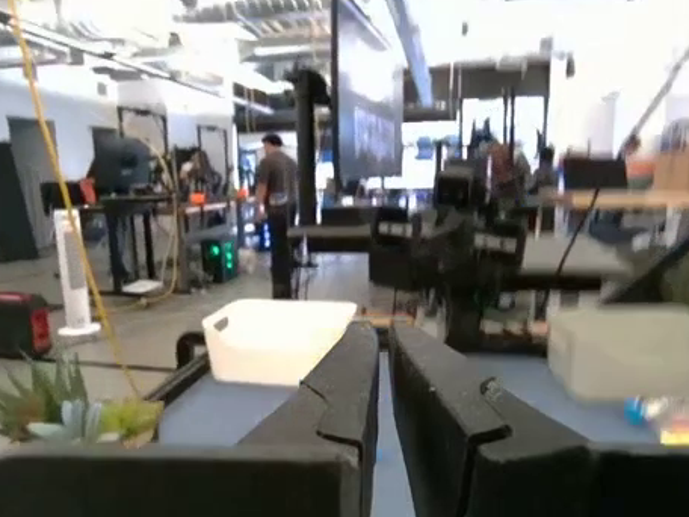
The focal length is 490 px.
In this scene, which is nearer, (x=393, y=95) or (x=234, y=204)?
(x=393, y=95)

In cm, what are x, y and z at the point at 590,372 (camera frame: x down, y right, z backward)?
(13.3, 28.4, -56.7)

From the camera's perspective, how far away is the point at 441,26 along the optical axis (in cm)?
467.6

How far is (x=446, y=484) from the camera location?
7.0 centimetres

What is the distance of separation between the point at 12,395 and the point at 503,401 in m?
0.430

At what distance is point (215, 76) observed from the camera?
5.297 m

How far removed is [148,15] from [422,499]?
18.588 ft

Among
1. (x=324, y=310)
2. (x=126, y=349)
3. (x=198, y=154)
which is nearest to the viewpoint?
(x=324, y=310)

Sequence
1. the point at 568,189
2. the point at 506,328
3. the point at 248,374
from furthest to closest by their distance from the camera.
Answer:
the point at 568,189
the point at 506,328
the point at 248,374

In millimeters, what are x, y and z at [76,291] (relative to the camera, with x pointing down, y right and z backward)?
(239, -1964, -3535)

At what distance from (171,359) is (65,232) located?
1.343m

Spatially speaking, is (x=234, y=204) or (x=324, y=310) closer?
(x=324, y=310)

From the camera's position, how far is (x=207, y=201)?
16.419ft

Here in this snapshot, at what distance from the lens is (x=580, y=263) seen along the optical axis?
1.070 metres

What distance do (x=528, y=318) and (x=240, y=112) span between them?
16.698ft

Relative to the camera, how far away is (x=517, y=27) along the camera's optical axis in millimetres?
4573

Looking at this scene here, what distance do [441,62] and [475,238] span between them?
4.634 m

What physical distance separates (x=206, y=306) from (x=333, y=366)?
4.246m

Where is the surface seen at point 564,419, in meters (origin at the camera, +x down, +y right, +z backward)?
(0.177, 0.241, -0.534)

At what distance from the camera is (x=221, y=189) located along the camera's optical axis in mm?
5287

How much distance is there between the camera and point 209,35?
5.164m

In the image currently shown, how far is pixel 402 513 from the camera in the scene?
388mm
